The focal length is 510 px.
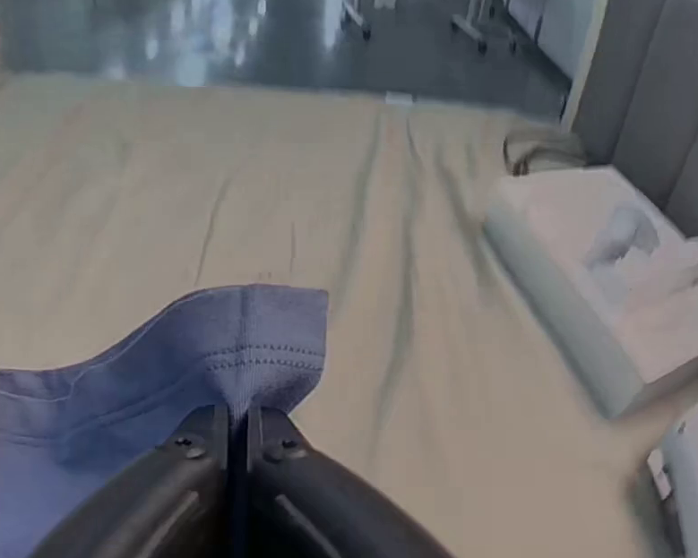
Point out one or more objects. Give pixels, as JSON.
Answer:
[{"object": "shirt", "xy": [116, 397]}]

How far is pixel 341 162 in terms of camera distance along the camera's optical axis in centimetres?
67.8

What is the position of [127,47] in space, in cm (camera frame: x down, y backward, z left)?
(-122.8, -233.0, 114.8)

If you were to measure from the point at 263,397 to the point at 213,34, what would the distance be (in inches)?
114.24

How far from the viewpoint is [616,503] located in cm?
38.1

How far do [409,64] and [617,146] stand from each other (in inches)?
77.40

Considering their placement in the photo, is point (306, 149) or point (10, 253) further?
point (306, 149)

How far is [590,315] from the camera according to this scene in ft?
1.519

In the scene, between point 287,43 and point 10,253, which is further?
point 287,43

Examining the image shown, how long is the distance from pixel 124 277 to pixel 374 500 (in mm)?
439

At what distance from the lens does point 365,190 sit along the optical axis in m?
0.637

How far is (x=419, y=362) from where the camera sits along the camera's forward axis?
45.5 centimetres

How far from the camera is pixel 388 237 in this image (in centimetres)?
57.3

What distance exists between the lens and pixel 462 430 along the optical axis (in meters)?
0.413

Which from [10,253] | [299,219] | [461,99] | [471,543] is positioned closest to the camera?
[471,543]

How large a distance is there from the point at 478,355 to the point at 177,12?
319.5cm

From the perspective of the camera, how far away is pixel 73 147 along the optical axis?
59.6 centimetres

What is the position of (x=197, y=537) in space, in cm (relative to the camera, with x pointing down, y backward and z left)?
(4.4, -7.7, 2.3)
